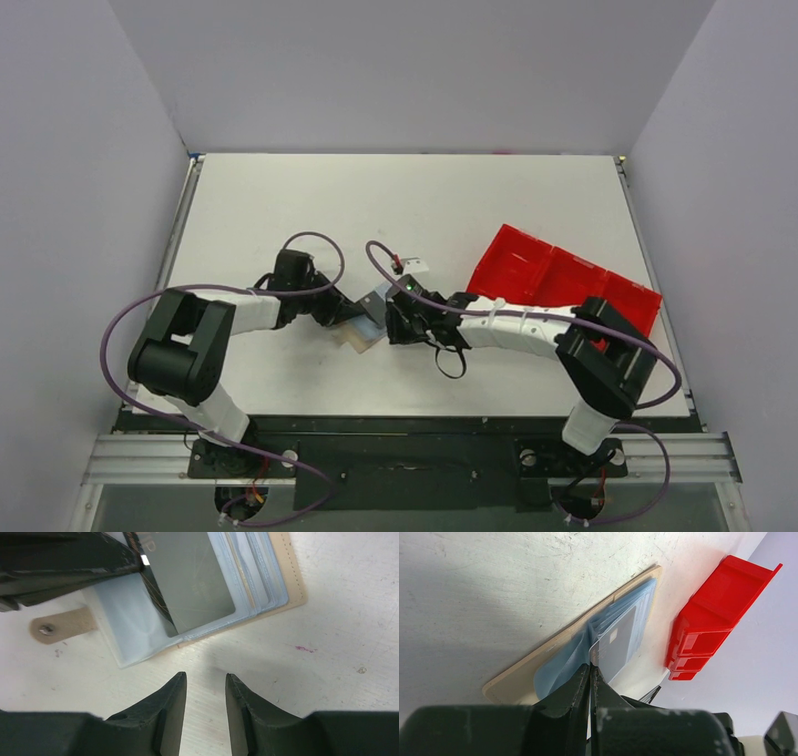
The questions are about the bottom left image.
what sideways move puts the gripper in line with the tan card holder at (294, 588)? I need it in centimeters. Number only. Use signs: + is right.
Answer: +6.2
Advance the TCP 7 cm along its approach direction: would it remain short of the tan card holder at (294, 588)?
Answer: No
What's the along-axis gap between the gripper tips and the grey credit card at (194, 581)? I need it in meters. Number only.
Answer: 0.057
